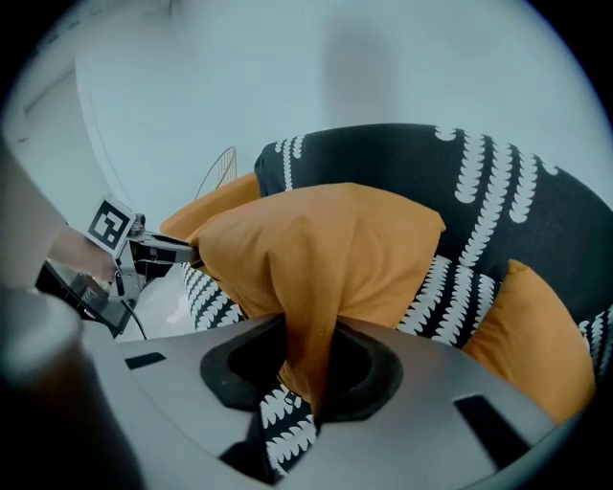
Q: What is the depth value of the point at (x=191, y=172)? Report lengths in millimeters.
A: 1013 millimeters from the camera.
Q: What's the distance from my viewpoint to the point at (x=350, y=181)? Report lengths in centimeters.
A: It's roughly 40.3 centimeters from the lens.
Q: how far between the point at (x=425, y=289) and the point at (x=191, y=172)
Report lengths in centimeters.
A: Somewhere around 163.5 centimeters.
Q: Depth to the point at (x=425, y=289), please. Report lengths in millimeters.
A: I'd say 230 millimeters.
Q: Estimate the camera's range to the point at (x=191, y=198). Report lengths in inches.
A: 43.3 inches, roughly.
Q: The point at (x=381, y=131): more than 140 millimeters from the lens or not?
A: Yes.
